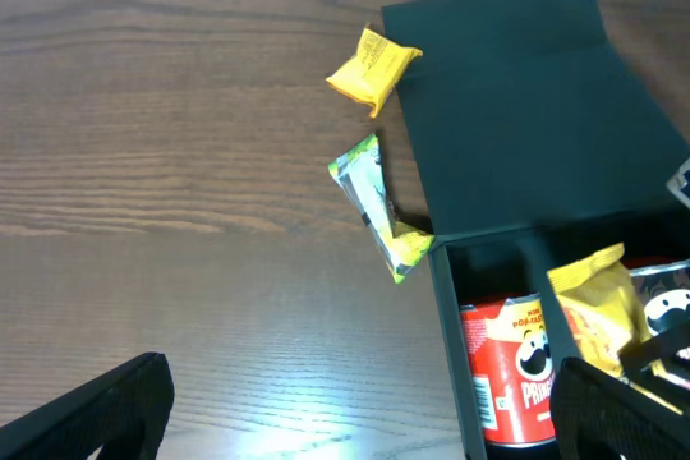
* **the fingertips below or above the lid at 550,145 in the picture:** below
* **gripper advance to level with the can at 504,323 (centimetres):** 16.5
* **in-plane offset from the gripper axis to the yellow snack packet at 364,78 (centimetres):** right by 0.5, up by 3.1
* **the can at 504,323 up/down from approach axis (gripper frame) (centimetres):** down by 11.7
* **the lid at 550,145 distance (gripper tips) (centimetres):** 29.0
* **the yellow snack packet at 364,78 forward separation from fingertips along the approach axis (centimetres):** 32.2
